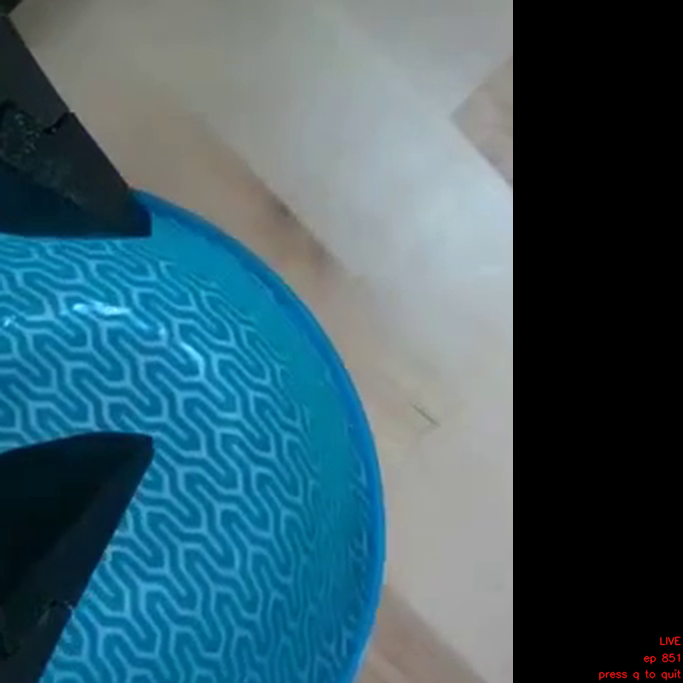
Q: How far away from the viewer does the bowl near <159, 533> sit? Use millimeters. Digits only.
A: 148
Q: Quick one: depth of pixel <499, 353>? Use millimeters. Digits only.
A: 174
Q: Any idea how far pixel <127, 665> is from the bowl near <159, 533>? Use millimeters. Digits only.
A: 29
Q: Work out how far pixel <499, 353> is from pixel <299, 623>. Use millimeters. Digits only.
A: 85
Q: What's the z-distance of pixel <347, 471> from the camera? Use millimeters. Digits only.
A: 135
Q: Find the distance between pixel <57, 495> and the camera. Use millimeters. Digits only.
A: 83
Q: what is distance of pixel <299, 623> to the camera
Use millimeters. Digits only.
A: 139
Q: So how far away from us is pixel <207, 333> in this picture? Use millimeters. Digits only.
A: 142
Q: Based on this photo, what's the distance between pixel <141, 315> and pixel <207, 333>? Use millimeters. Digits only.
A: 15
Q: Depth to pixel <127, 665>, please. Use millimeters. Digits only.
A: 148
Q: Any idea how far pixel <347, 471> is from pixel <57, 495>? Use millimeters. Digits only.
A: 68
